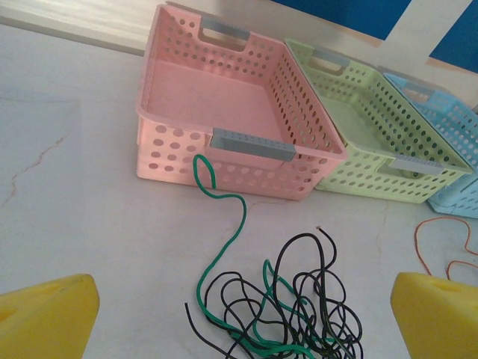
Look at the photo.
In a straight line, is the pink basket at pixel (231,100) within 200 mm of where the gripper's fingertips are? Answer in JSON.

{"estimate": false}

Looking at the picture, would you say the green basket at pixel (400,160) is left or right of the pink basket at pixel (231,100)? Answer in JSON.

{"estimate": "right"}

Compared to the pink basket at pixel (231,100), is the green basket at pixel (400,160) down or up on screen? Answer in JSON.

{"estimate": "down"}

Would the gripper fingertips overshoot the green basket at pixel (400,160) given a forward move of 100 mm? Answer in JSON.

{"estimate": false}

